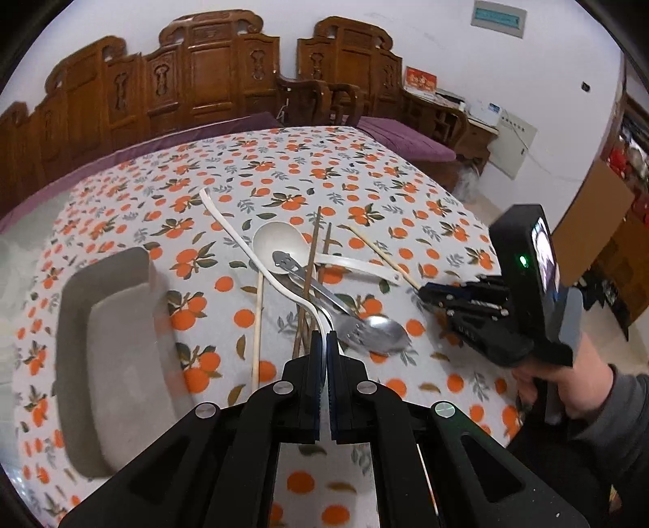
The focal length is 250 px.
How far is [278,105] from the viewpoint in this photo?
1.02 metres

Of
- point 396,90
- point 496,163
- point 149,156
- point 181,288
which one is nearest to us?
point 181,288

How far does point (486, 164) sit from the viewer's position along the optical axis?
4.609 ft

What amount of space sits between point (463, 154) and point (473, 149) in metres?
0.10

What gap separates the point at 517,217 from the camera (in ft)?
0.42

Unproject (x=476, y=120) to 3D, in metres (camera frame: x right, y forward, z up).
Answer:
(1.001, 1.170, 1.025)

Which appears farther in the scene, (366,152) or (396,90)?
(396,90)

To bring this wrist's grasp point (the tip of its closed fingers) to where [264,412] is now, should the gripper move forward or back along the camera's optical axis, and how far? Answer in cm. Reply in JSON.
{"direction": "back", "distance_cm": 6.4}

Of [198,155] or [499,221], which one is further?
[198,155]

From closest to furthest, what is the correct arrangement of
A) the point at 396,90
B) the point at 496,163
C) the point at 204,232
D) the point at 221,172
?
1. the point at 204,232
2. the point at 221,172
3. the point at 396,90
4. the point at 496,163

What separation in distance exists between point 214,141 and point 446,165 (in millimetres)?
1052

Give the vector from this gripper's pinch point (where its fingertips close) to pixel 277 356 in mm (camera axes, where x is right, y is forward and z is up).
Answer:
(-42, 83, -37)

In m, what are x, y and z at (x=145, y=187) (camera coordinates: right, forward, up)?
(-0.344, 0.368, 0.172)

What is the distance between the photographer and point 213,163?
1.431 feet

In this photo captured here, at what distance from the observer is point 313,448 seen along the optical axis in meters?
0.16

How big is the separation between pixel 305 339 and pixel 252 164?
1.219 ft

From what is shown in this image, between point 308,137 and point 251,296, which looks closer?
point 251,296

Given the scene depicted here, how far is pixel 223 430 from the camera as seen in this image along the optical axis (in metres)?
0.06

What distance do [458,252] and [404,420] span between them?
0.35 meters

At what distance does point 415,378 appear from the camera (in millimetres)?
212

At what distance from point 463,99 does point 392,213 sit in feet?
5.85

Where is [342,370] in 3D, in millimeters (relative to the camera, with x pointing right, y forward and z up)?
(7, 95, -38)

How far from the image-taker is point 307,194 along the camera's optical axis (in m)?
0.39

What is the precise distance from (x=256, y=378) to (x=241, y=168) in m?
0.39

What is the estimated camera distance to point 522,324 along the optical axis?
138mm

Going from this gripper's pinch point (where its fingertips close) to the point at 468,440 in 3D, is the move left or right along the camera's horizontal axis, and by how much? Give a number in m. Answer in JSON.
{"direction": "right", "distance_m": 0.043}

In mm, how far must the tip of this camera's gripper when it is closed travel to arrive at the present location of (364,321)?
115
